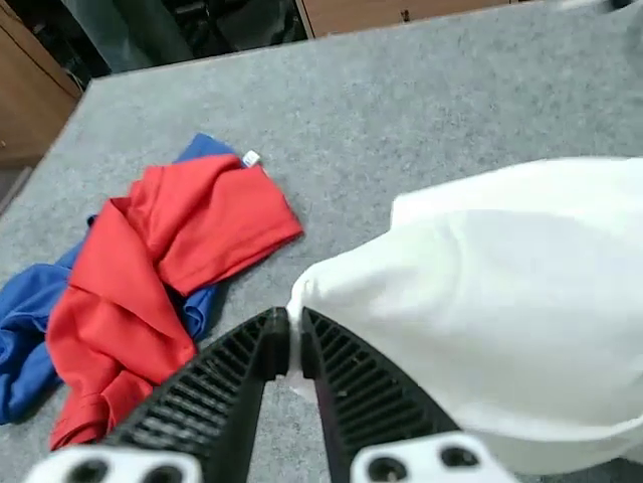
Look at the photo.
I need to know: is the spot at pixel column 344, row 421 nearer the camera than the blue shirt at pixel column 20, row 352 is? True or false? True.
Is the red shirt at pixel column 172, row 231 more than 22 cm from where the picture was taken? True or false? True.
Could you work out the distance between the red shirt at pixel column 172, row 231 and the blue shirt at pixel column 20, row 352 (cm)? That's roughly 14.7 cm.
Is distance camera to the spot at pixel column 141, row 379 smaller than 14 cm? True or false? False.
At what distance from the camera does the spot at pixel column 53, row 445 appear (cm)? 29.2 cm, roughly.
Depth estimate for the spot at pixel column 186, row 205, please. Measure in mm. 343 mm from the camera.
